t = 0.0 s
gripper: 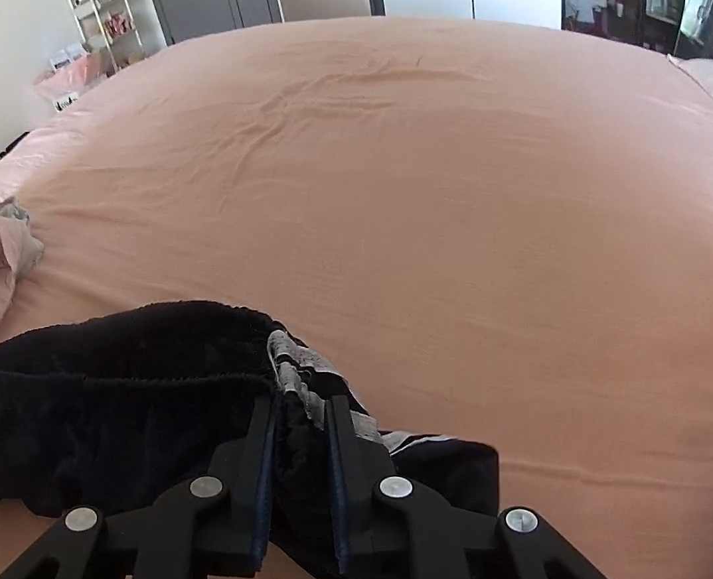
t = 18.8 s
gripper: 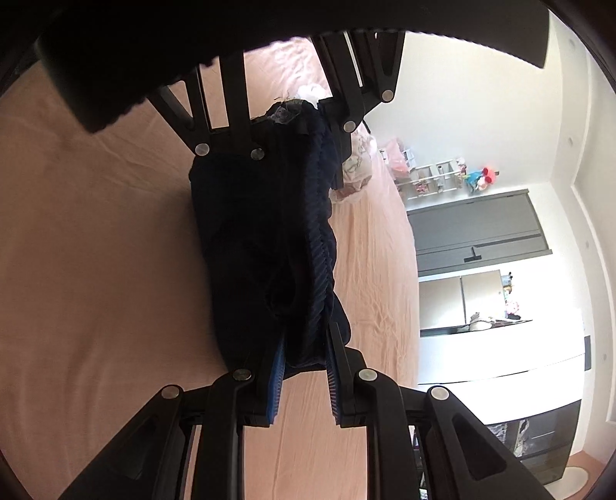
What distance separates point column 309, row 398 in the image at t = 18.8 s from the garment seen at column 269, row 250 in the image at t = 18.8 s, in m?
0.205
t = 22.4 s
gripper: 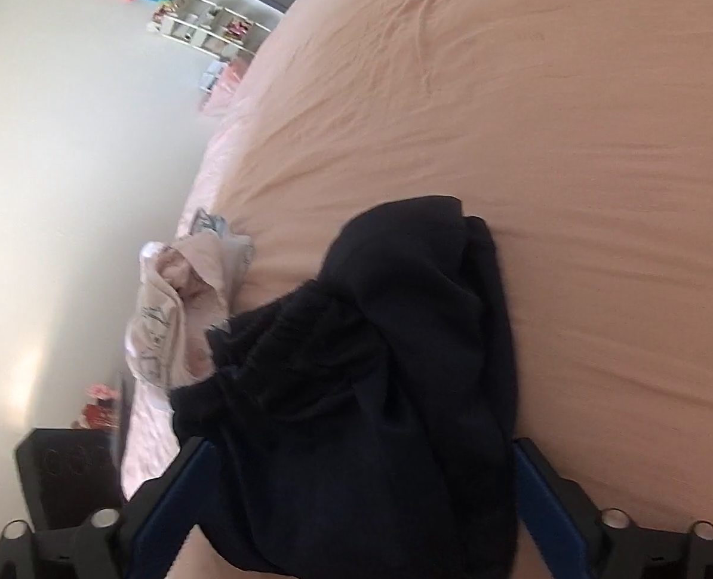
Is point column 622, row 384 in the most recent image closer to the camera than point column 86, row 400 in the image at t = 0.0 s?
yep
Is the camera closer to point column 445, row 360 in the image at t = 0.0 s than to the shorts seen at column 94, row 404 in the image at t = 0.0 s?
nope
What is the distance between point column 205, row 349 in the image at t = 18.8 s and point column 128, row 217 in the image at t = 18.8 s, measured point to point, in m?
0.112
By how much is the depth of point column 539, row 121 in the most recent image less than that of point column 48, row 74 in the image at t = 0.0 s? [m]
1.221
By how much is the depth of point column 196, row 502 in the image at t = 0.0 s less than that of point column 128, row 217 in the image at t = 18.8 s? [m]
0.055
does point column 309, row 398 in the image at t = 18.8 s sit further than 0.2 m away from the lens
yep
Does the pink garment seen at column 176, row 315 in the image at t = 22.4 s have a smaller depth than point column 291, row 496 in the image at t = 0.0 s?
nope
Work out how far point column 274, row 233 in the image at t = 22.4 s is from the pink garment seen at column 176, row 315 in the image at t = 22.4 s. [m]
0.118
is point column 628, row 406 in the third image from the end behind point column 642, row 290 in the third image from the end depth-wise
nope
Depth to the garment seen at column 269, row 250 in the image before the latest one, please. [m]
0.155
